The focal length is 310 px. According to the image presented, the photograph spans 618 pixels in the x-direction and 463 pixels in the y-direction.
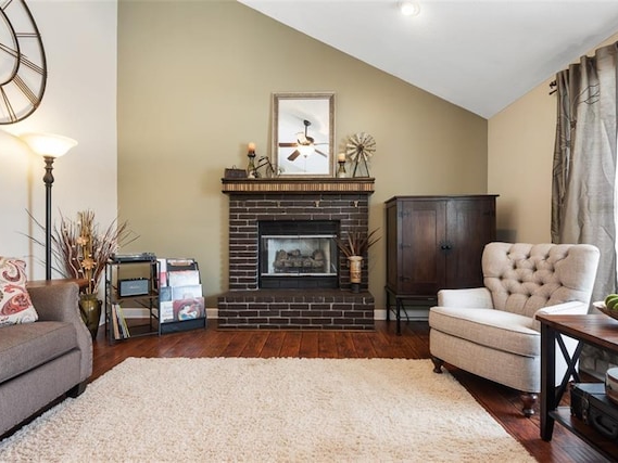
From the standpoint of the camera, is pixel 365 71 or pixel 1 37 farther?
pixel 365 71

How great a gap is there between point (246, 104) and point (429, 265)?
8.88ft

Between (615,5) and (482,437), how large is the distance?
8.76ft

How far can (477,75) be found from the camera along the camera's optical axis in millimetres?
2992

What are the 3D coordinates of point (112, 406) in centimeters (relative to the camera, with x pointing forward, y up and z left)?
(175, -99, 111)

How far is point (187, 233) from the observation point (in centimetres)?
363

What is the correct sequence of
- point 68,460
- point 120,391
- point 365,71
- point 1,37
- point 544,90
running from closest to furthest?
1. point 68,460
2. point 120,391
3. point 1,37
4. point 544,90
5. point 365,71

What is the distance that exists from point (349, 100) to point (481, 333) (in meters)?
2.81

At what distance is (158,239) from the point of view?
363cm

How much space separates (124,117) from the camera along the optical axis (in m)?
3.61

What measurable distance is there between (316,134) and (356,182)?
75 cm

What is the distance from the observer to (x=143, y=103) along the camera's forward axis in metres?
3.62

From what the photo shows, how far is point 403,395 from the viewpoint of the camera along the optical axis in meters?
1.88

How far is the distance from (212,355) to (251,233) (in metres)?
1.45

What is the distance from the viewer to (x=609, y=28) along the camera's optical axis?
210 centimetres

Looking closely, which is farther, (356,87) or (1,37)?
(356,87)

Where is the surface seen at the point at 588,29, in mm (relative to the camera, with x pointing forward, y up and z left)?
(2155, 1393, -1923)

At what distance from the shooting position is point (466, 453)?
1.39 meters

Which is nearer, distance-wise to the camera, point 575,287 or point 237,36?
point 575,287

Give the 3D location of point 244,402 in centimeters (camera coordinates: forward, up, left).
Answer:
(178, -99, 37)

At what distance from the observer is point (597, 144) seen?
82.4 inches

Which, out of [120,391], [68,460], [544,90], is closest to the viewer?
[68,460]

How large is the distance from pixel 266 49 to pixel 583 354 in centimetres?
408
